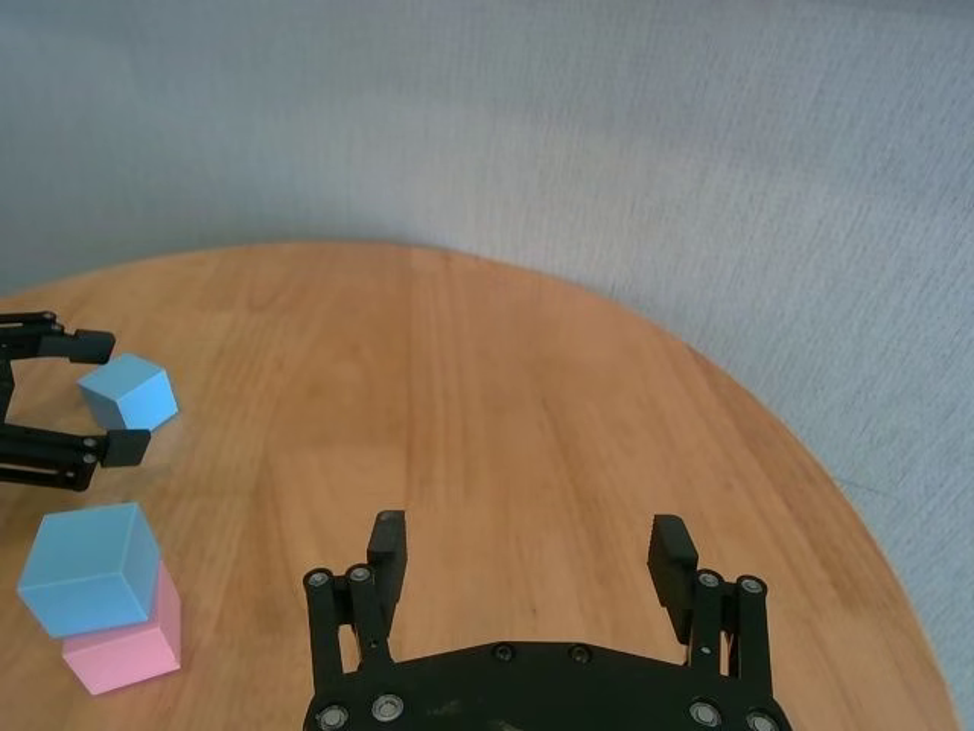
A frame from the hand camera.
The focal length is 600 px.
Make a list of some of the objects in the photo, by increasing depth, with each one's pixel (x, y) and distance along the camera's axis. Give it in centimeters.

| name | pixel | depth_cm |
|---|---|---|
| blue cube | [93, 568] | 19.2 |
| pink cube | [110, 660] | 20.8 |
| blue cube | [131, 392] | 30.5 |

